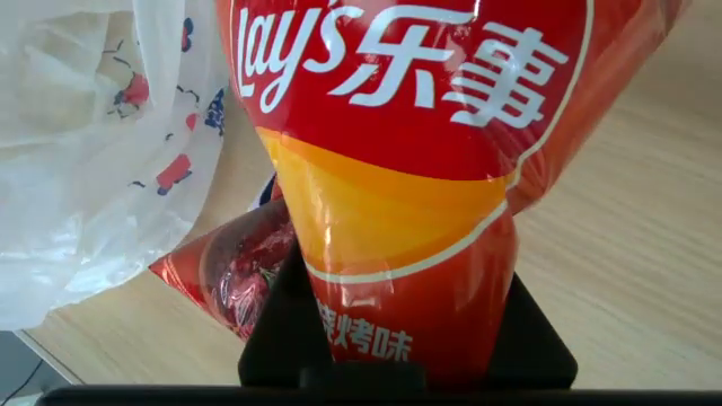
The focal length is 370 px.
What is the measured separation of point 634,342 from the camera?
226 mm

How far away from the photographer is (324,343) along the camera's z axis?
7.1 centimetres

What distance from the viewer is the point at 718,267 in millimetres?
237

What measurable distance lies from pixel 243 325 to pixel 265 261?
20 millimetres

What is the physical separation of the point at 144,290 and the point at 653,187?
0.369 meters

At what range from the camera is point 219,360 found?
0.790ft

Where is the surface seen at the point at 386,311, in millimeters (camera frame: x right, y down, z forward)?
(5, 18, 62)

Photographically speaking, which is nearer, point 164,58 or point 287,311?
point 287,311

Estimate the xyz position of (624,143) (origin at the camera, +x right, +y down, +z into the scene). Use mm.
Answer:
(197, -44, 270)

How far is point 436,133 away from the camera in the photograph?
0.180ft

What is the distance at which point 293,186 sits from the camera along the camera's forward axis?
66 mm

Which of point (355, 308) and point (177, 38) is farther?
point (177, 38)

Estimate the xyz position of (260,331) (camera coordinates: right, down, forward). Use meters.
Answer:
(-0.019, 0.025, 0.073)

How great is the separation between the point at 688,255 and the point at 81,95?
47.7 centimetres

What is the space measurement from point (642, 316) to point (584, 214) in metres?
0.071

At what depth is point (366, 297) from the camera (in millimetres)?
62

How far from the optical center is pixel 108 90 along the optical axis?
1.039 ft

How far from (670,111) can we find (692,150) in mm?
34

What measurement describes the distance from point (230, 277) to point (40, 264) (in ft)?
0.322

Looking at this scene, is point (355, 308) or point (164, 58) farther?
point (164, 58)

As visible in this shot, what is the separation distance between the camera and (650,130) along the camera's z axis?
0.895ft
